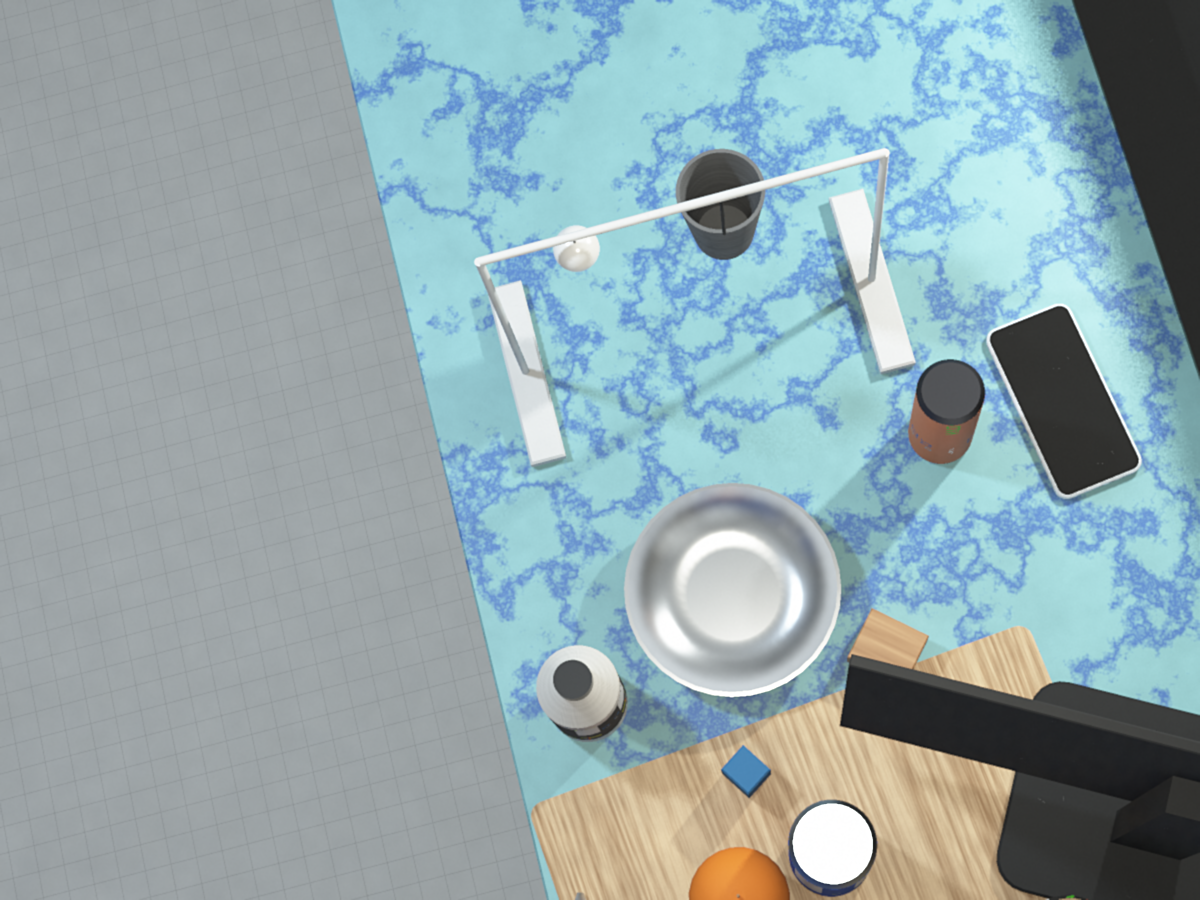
The distance between the camera and the spot at 30,705 comes out to 2.68 m.
Of the can at pixel 946,411 and the spot at 210,741, the camera is closer to the can at pixel 946,411.
The distance between the lens and the block at pixel 889,641 is 1.77 m.
Seen from the camera, the spot at 462,879 lies at a depth of 2.58 m.
The phone at pixel 1063,401 lies at roughly 1.83 m from the camera.
The actual distance between the can at pixel 946,411 and the phone at pixel 1063,401 is close to 0.17 m.
From the viewpoint of this photo, the spot at 574,702 is 1.69 m away.
From where the picture was taken, the ball at pixel 577,252 is about 1.61 m away.
